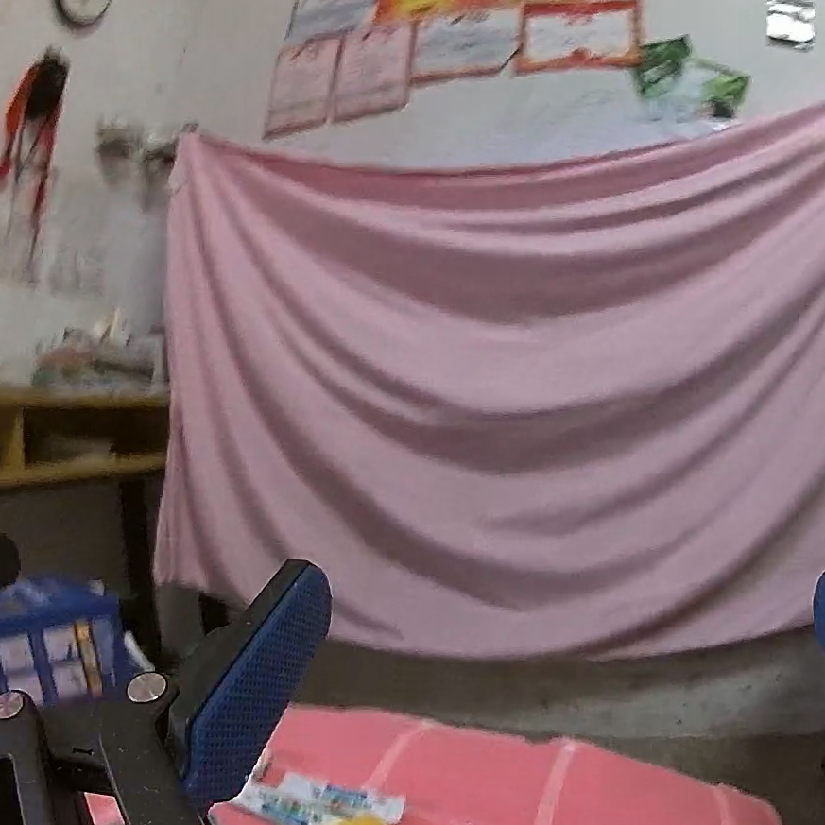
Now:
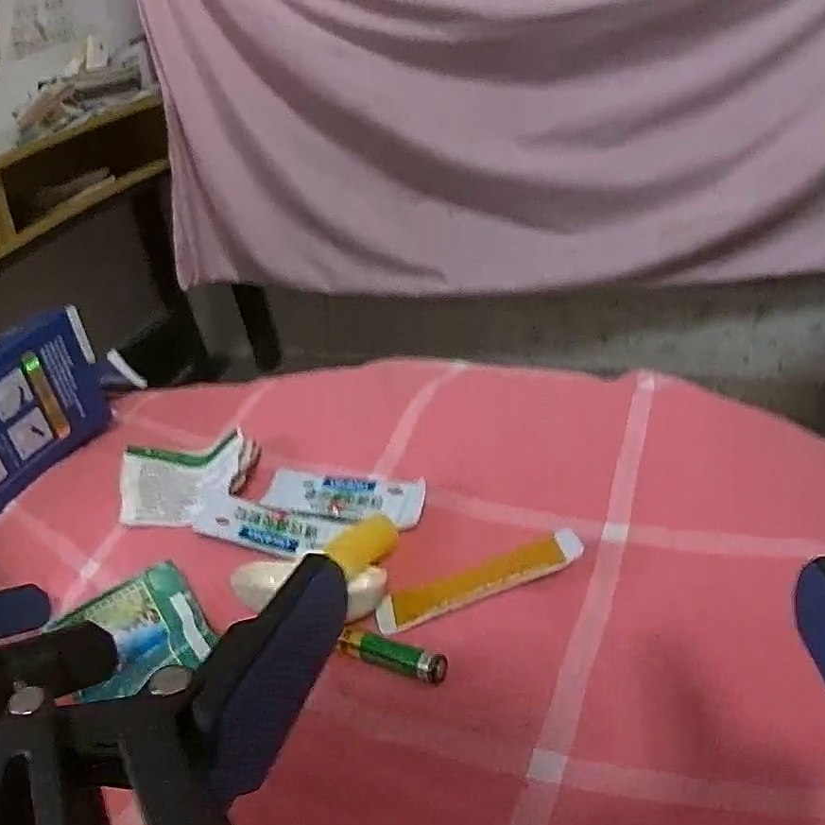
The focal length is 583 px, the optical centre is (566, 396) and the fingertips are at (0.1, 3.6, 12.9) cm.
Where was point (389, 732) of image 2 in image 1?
out of view
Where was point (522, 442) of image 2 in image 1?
[474, 781]
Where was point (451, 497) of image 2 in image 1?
[422, 810]
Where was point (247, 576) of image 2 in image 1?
out of view
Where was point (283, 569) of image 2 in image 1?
out of view
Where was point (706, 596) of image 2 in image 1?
out of view
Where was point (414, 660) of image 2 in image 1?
out of view
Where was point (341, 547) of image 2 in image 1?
out of view
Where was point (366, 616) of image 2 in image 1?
out of view
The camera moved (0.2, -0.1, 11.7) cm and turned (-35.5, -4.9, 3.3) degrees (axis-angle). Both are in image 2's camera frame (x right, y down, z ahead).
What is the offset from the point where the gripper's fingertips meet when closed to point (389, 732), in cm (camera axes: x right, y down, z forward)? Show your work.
In image 1: out of view, so can't triangulate
Depth ≈ 14.0 cm
Right of the camera ≈ -5.0 cm
Down from the camera ≈ 9.5 cm
From the fingertips = (right, down, depth) − fingertips = (-5.0, 9.5, 14.0) − (0.1, 3.6, 12.9) = (-5.1, 5.9, 1.1) cm
Between the fingers? no
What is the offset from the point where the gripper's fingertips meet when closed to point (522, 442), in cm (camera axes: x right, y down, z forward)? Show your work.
In image 1: (474, 781)
Lens distortion: too large to triangulate
Depth ≈ 25.4 cm
Right of the camera = (x − centre x) × depth ÷ focal length = (522 − 566) × 25.4 ÷ 583 = -1.9 cm
Down from the camera = (y − centre y) × depth ÷ focal length = (442 − 396) × 25.4 ÷ 583 = 2.0 cm
From the fingertips = (right, down, depth) − fingertips = (-1.9, 2.0, 25.4) − (0.1, 3.6, 12.9) = (-2.0, -1.6, 12.5) cm
Between the fingers? no
